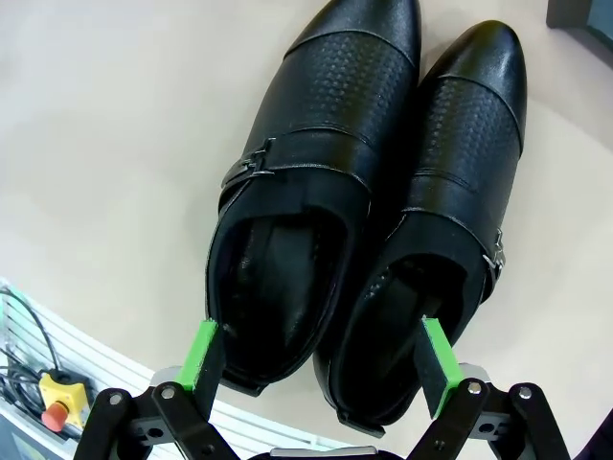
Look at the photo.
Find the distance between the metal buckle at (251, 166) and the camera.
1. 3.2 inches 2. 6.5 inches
2. 6.5 inches
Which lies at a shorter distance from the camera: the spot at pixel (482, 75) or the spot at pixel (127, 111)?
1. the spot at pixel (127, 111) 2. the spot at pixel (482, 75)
2. the spot at pixel (482, 75)
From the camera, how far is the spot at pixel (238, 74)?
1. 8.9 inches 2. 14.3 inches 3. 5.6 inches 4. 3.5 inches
1. 8.9 inches
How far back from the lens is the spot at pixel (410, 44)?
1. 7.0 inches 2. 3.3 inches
1. 7.0 inches
